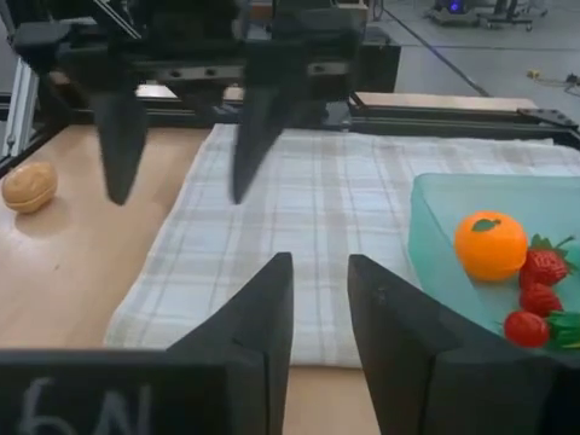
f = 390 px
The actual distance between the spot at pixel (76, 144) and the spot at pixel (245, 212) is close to 285mm.
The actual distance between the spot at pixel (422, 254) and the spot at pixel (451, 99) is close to 464mm.
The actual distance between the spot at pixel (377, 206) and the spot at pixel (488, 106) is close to 383mm.
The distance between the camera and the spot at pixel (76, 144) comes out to 513mm.
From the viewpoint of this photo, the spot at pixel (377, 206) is 409mm away.
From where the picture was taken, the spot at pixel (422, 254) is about 311mm away.
